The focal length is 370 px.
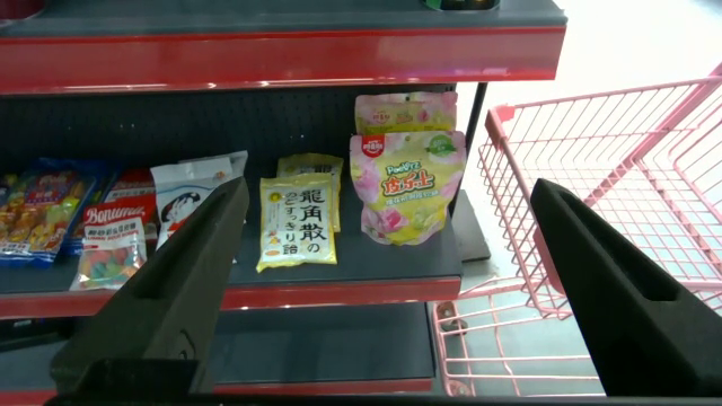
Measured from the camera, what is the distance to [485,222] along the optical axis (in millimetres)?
1315

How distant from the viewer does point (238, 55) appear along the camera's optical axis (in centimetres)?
27.1

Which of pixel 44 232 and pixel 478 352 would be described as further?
pixel 478 352

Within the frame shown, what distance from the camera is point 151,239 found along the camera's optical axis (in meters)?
0.625

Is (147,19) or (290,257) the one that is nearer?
(147,19)

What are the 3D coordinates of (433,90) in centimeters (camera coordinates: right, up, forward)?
(12.4, 18.8, 59.5)

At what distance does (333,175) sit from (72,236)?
1.527ft

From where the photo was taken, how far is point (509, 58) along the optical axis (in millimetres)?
279

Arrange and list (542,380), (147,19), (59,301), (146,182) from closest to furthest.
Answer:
(147,19), (59,301), (146,182), (542,380)

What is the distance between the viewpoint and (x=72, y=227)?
2.101 ft

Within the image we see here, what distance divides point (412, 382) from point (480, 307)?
0.419m

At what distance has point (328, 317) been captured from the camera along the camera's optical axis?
38.11 inches

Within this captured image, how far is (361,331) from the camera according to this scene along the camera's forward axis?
3.115ft

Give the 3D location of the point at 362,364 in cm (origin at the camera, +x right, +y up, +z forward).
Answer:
(1.4, -38.7, 89.9)

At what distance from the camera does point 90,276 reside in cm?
59.5

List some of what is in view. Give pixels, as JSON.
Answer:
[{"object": "pink cart", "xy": [609, 203]}]

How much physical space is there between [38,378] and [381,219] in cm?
91.2

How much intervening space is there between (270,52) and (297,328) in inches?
31.66
